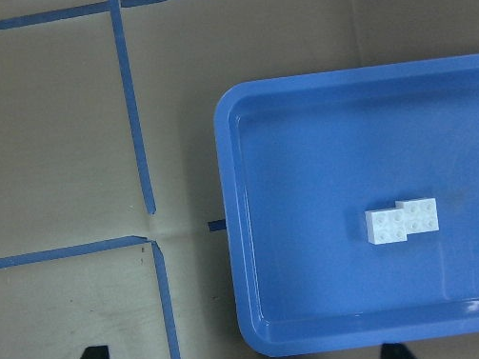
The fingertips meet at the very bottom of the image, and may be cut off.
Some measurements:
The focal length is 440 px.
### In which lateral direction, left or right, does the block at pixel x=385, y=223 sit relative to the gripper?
Right

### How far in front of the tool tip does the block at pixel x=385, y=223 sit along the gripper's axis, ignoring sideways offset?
27.2 centimeters

